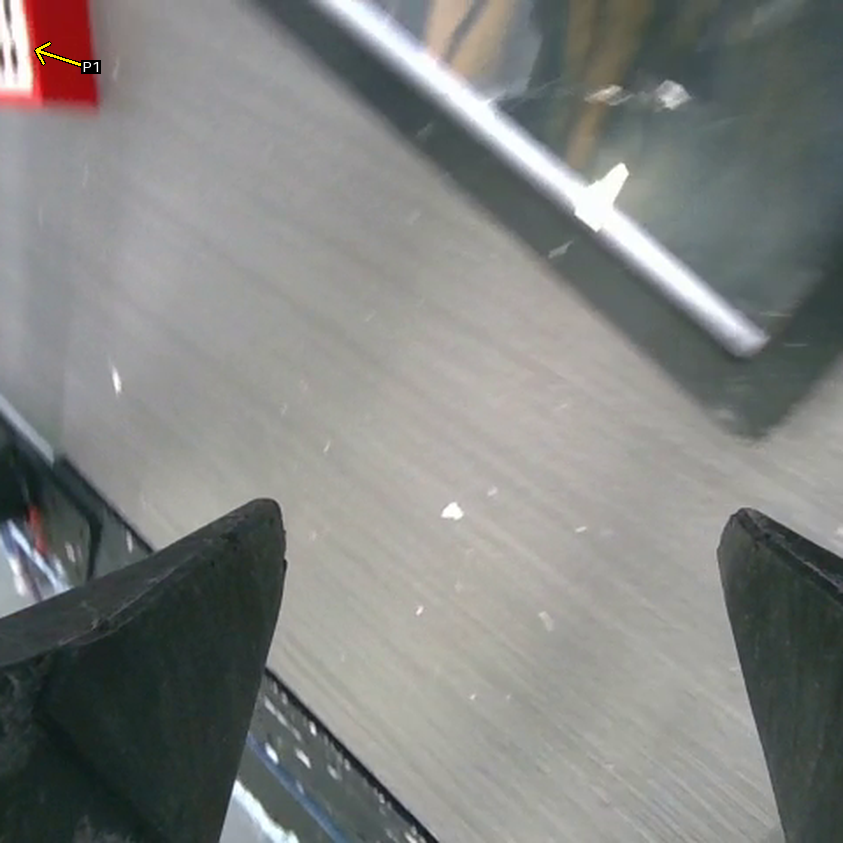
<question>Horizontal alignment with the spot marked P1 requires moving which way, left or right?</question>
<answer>left</answer>
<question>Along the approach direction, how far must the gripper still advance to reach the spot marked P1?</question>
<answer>about 0.331 m</answer>
